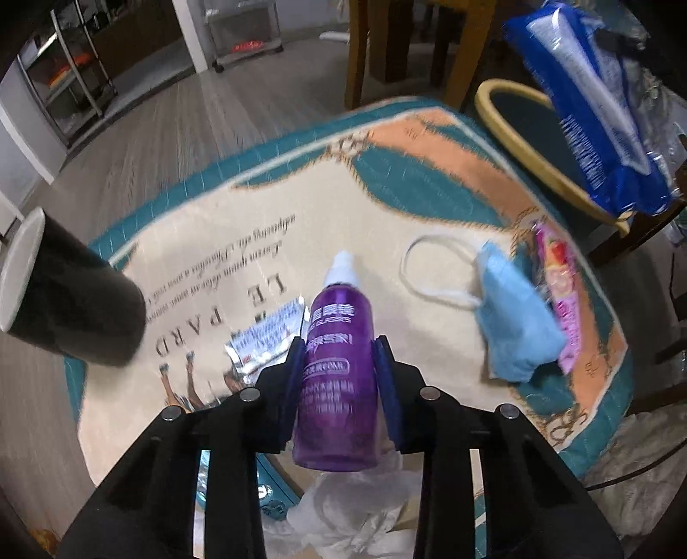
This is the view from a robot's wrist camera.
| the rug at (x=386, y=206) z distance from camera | 197 mm. |
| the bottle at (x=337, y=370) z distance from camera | 96 mm. |
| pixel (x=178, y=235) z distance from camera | 189 mm. |
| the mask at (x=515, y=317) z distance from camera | 123 mm. |
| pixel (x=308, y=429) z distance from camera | 82 mm. |
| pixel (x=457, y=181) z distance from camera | 203 mm. |
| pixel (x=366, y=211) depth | 195 mm. |
